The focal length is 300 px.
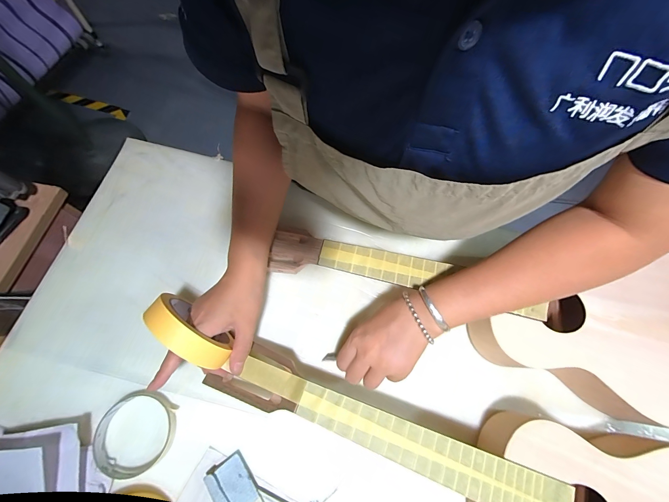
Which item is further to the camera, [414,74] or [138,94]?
[138,94]

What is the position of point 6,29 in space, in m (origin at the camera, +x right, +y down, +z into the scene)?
(-1.125, -0.760, 1.022)

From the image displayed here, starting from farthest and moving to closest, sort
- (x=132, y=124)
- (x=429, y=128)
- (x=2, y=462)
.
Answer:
(x=132, y=124), (x=2, y=462), (x=429, y=128)

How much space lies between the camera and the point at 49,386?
357 millimetres

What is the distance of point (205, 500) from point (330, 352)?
0.205m

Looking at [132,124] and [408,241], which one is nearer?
[408,241]

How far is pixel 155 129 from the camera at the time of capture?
135.8 cm

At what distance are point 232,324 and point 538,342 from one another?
0.340m

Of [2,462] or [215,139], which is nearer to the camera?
[2,462]

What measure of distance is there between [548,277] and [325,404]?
243mm

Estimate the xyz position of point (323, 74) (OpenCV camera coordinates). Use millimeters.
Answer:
(-6, -99, 167)

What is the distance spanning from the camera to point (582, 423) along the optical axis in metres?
0.362

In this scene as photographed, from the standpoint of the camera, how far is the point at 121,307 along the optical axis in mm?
398

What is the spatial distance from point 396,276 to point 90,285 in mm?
409

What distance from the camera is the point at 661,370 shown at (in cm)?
32.3

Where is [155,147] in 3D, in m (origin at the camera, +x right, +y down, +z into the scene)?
(-0.287, -0.165, 0.477)

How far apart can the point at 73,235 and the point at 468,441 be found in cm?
58.8

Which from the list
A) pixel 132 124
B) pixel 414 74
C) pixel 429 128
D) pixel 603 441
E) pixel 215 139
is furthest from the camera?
pixel 215 139

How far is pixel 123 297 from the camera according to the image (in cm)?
40.3

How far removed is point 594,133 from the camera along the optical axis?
0.147m

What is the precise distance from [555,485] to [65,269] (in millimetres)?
627

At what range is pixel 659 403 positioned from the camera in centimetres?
30.3

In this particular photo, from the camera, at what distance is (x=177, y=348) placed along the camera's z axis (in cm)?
29.3
